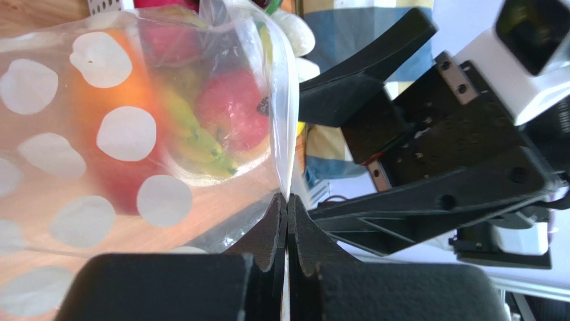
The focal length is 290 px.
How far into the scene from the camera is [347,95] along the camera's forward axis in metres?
0.21

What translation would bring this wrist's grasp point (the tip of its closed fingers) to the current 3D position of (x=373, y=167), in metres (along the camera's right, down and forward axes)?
(0.065, -0.016, 0.072)

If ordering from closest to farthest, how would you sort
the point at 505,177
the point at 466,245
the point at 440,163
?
the point at 505,177
the point at 440,163
the point at 466,245

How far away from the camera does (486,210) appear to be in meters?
0.15

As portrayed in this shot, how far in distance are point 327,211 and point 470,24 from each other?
28.08 inches

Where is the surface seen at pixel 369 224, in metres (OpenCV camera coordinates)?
(0.046, 0.035, 0.166)

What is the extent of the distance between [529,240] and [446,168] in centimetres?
31.8

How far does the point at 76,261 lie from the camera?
24.8 centimetres

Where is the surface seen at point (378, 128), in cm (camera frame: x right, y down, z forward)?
(6.6, -2.5, 21.1)

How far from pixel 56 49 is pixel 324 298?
0.29 metres

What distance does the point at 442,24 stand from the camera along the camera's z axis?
0.67 m

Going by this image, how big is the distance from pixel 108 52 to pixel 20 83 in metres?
0.07

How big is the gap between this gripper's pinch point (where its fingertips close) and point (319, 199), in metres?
0.71

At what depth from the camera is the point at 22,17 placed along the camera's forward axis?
233 mm

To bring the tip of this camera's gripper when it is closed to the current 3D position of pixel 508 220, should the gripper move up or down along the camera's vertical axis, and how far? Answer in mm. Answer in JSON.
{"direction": "down", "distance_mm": 33}

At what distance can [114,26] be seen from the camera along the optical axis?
23.9 centimetres

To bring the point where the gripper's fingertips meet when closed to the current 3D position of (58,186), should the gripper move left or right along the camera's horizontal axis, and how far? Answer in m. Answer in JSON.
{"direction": "left", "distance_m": 0.191}

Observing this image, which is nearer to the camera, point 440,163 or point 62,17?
point 440,163

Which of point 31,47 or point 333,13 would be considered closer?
point 31,47

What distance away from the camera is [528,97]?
15.2cm

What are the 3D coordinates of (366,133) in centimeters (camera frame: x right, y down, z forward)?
(5.9, -2.3, 22.0)

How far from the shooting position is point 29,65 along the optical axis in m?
0.22

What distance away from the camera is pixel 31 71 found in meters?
0.22

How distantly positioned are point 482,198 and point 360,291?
139mm

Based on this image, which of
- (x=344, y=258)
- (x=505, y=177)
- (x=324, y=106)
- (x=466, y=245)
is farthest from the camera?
(x=466, y=245)

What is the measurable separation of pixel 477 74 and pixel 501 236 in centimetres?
34.5

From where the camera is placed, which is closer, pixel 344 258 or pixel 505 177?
pixel 344 258
